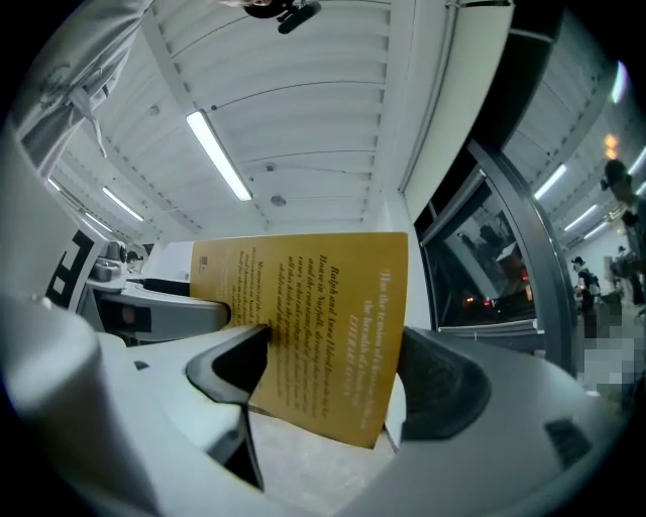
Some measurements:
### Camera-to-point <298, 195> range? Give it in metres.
2.10 meters.

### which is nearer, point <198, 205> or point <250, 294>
Point <250, 294>.

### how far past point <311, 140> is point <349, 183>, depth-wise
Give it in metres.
0.54 meters.

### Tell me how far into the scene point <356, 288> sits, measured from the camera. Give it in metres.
0.10 meters.

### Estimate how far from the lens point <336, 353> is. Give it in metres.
0.10 meters.

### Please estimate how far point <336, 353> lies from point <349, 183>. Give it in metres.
2.08 meters.

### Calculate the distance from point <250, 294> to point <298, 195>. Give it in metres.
2.21 meters.

